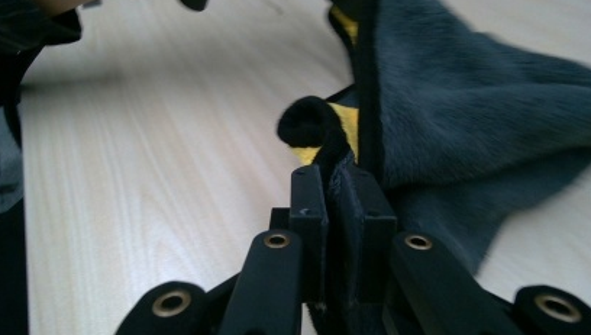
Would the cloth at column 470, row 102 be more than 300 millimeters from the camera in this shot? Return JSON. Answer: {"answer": false}
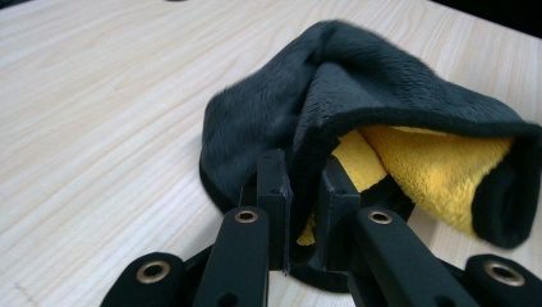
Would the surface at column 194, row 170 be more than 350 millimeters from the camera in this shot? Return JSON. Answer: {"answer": false}
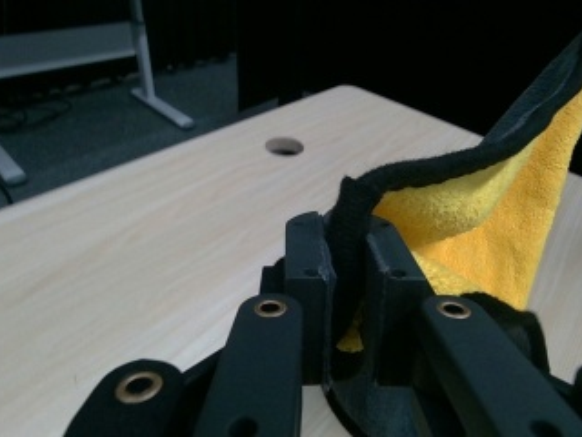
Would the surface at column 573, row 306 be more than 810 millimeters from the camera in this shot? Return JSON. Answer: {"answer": false}
